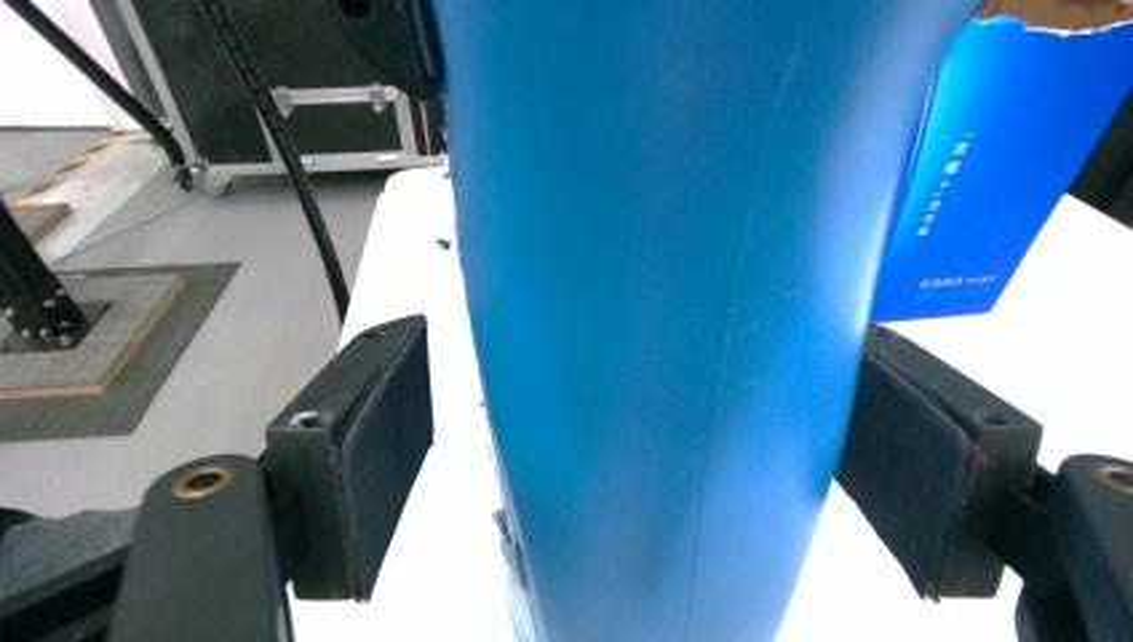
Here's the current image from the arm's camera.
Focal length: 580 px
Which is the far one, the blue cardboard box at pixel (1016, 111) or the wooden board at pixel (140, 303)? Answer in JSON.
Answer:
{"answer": "wooden board"}
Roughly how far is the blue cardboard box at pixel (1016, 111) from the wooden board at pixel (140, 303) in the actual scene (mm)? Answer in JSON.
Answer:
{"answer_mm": 1717}
